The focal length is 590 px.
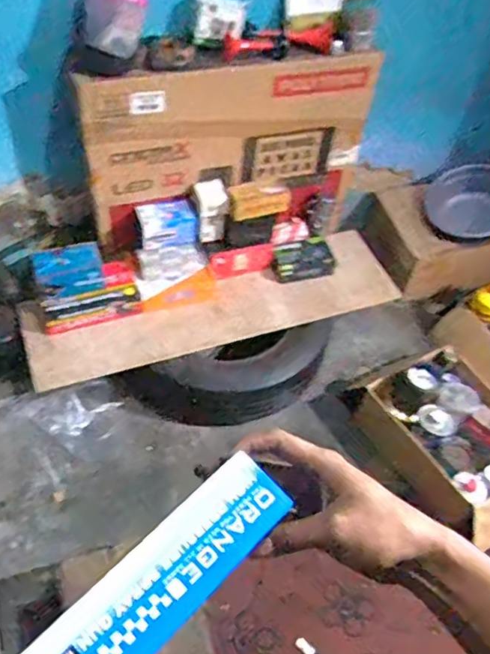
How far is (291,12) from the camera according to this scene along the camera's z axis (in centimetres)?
141.3

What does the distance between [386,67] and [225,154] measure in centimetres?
50.3

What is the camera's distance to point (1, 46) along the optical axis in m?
1.406

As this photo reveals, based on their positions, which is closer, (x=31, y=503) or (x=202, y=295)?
(x=31, y=503)

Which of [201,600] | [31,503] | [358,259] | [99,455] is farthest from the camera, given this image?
[358,259]

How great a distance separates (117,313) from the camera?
158.5 centimetres

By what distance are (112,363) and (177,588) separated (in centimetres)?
131.7

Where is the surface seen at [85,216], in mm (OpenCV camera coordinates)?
(-445, -305, 1660)

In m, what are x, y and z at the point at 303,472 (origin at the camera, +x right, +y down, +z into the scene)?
(0.043, 0.105, 0.423)

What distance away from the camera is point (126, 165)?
1.496m

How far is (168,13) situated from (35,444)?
1.123 m

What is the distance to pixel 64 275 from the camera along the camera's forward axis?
1.558 m

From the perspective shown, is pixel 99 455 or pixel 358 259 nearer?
pixel 99 455

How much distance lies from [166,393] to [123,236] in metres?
0.444

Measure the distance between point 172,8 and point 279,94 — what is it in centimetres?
31.0

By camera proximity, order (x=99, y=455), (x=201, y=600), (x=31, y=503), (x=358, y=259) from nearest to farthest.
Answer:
(x=201, y=600) → (x=31, y=503) → (x=99, y=455) → (x=358, y=259)

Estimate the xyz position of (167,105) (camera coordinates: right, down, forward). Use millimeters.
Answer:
(-182, -515, 1418)

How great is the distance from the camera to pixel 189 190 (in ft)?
5.234

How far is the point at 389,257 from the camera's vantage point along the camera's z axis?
199.5 cm

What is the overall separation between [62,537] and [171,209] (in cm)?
89.5

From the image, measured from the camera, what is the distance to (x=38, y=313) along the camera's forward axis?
1577 mm

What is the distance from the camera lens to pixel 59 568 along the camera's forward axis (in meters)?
1.290

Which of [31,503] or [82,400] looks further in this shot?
[82,400]
